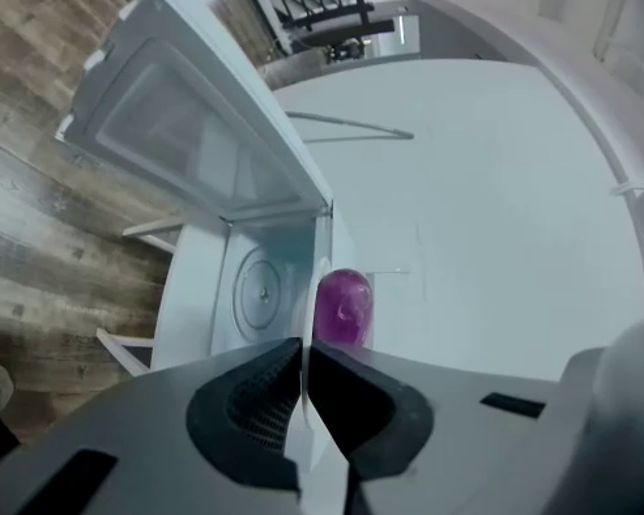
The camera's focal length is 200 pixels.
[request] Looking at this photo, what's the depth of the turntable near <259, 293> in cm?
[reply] 45.8 cm
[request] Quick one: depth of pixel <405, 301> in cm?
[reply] 57.5 cm
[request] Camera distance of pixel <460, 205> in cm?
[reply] 60.6 cm
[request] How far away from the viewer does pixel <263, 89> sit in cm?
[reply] 13.0 cm
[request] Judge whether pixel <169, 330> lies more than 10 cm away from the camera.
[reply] yes
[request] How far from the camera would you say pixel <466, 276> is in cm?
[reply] 54.8 cm
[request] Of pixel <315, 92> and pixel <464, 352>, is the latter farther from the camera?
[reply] no
